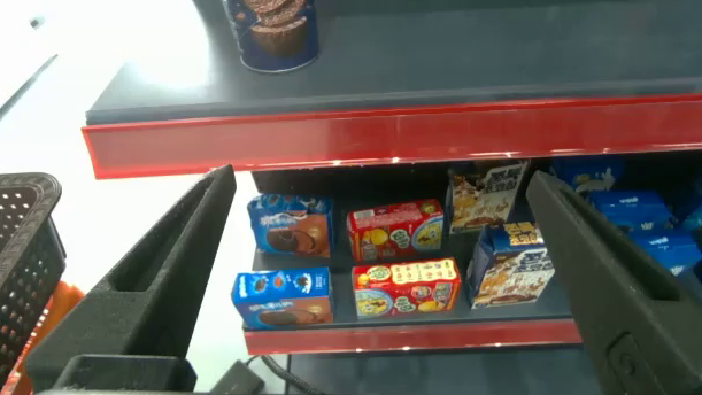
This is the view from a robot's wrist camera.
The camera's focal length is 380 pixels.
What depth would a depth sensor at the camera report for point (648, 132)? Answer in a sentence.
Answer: The range from the camera to point (648, 132) is 27.3 centimeters.
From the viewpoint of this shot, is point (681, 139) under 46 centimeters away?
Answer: Yep.
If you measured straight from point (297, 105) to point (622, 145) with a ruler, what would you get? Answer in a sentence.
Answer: As the crow flies, point (297, 105) to point (622, 145) is 24.2 centimeters.
